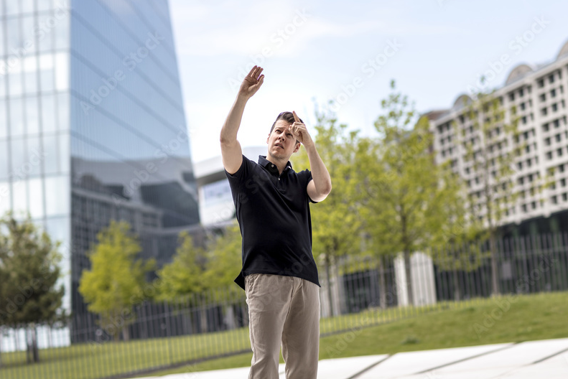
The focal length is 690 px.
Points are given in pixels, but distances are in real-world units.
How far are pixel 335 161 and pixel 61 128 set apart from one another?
15.2 meters

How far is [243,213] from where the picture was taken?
3.73m

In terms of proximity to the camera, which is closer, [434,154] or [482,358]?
[482,358]

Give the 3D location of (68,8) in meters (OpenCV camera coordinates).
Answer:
(-10.89, -9.14, 35.55)

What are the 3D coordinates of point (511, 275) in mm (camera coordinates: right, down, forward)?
(7071, 2689, 21238)

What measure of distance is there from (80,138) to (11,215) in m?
8.53

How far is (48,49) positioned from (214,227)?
1646cm

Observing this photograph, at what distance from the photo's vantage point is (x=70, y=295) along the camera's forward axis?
32694 millimetres

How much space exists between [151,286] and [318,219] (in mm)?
15314

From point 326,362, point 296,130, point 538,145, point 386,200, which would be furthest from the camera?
point 538,145

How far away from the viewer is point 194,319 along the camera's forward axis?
706 inches

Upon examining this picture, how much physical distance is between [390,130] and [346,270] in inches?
203

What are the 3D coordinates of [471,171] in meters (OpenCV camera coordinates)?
(15.38, -1.44, 56.27)

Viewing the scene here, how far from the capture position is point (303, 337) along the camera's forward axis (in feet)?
12.0

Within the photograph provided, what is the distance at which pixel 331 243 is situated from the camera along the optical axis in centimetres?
2555

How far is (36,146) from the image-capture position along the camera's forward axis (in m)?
34.2

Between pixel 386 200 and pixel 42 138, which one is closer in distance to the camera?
pixel 386 200

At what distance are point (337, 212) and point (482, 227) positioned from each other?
647 cm

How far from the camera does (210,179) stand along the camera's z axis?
79018 mm

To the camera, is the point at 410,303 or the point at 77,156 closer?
the point at 410,303

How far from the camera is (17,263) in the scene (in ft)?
77.4

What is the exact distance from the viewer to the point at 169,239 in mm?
45806

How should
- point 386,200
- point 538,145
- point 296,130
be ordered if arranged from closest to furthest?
point 296,130, point 386,200, point 538,145
